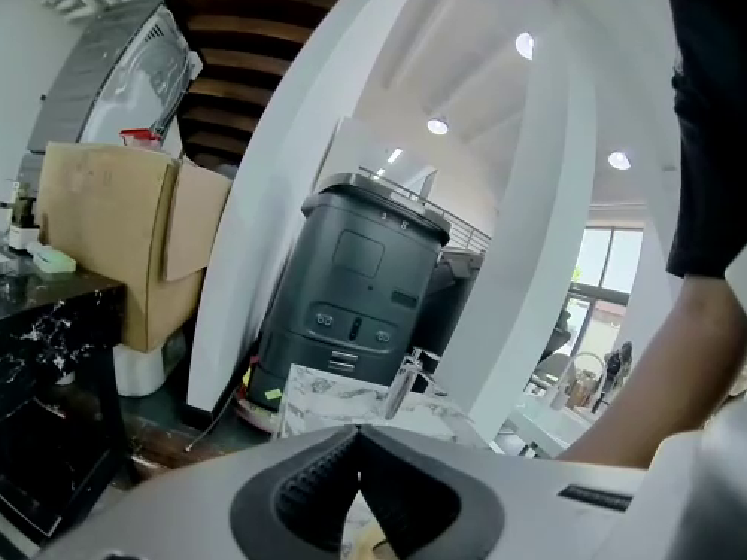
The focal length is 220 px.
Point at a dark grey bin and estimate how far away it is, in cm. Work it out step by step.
Location: (358, 288)
Edges: (278, 281), (414, 326)
Size in pixels = sqrt((414 - 278)^2 + (326 - 281)^2) = 143 px
Real size ≈ 54.5 cm
Depth = focal length * real size / size in pixels = 220 * 54.5 / 143 = 83.8 cm
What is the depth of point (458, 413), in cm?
52.3
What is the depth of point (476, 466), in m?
0.063
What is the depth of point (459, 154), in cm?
429.9
